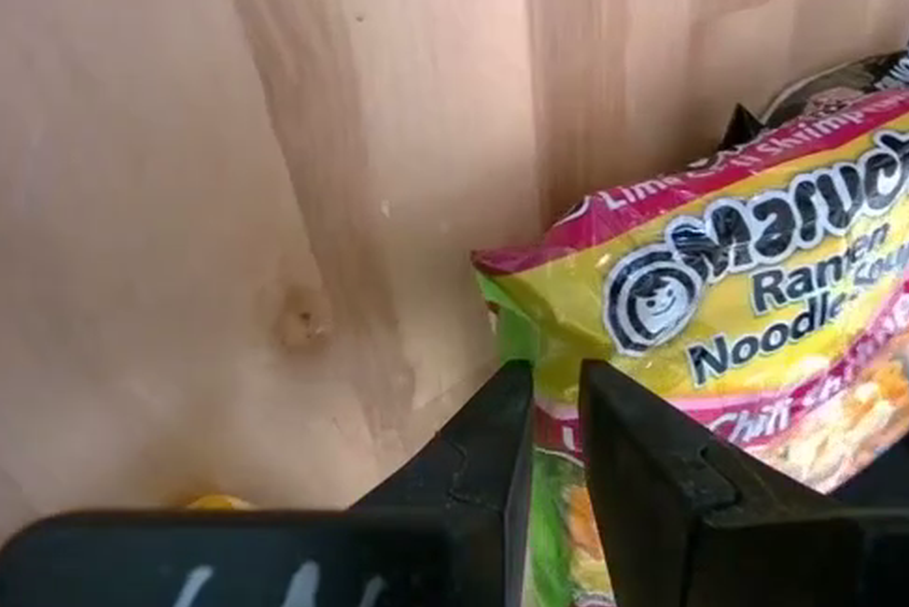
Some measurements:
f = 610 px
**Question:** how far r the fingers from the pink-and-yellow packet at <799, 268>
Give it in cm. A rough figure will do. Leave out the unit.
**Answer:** 5

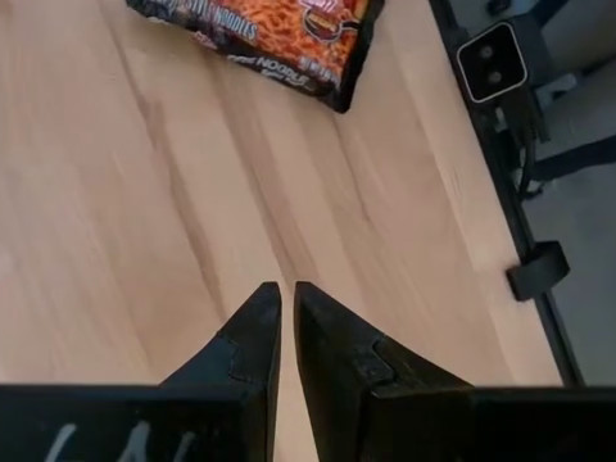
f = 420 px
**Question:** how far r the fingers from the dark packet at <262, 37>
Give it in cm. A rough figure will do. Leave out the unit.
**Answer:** 18

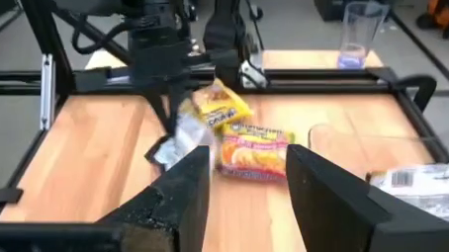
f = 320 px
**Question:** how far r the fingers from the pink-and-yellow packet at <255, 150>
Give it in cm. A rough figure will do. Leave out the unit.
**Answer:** 44

